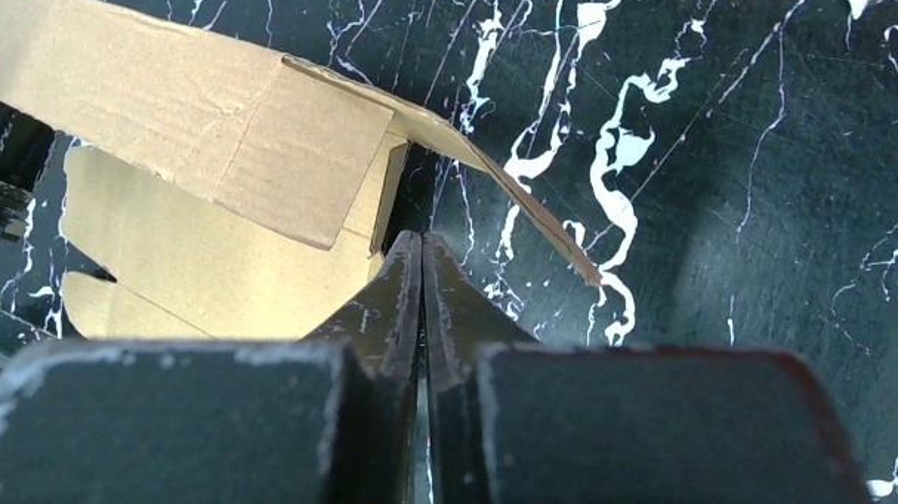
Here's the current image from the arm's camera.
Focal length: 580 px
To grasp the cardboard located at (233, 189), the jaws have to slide left.
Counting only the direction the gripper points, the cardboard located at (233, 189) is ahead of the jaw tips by 2 cm.
